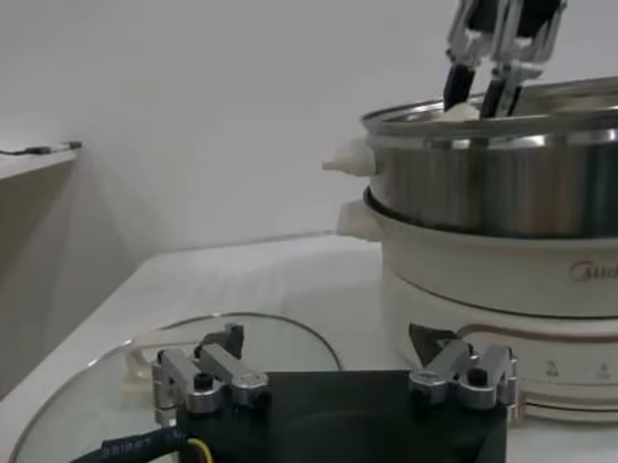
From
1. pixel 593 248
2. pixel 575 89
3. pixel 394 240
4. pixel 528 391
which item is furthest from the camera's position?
pixel 575 89

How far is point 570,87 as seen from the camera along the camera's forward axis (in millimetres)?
449

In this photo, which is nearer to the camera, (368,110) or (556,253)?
(556,253)

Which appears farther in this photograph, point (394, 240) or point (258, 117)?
point (258, 117)

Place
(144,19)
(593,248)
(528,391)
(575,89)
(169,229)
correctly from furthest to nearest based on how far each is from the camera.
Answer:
(169,229), (144,19), (575,89), (528,391), (593,248)

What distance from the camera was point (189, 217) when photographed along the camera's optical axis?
769 mm

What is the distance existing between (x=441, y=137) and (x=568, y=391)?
0.19m

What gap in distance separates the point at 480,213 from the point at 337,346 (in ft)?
0.73

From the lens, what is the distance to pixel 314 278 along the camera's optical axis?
596 mm

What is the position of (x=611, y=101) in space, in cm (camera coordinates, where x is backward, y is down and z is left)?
(-42.8, -13.3, -30.9)

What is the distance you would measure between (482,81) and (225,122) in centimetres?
42.4

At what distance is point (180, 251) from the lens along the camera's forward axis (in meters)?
0.79

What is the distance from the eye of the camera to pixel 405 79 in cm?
67.4

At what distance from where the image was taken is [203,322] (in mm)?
512

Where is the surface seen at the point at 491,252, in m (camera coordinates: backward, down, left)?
(-0.270, 0.013, -0.118)

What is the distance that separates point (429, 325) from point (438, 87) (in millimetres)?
479

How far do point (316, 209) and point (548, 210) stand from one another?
0.52 metres

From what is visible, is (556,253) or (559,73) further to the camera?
(559,73)

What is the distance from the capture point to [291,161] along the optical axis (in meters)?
0.73

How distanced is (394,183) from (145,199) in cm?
57.3

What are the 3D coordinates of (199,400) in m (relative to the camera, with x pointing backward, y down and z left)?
(-0.149, 0.062, 0.040)

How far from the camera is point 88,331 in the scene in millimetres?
539

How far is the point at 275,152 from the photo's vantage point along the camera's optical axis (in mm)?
723
